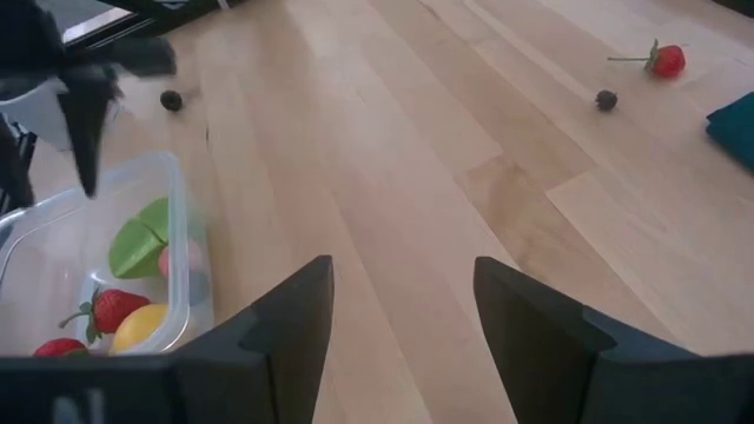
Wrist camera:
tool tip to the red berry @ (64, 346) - 11.9 in
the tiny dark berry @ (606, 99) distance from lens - 11.8 in
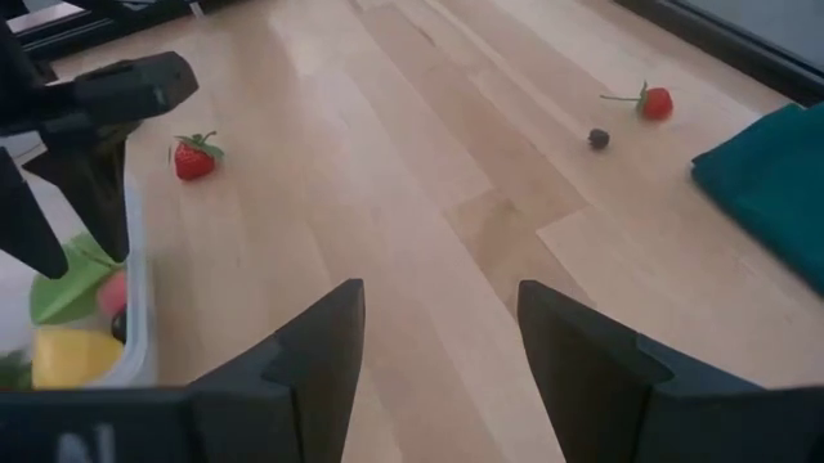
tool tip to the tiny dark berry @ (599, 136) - 10.6 in
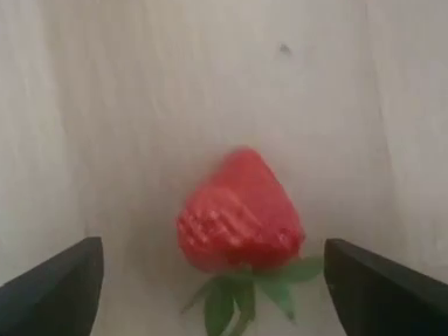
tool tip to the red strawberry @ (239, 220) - 0.8 in
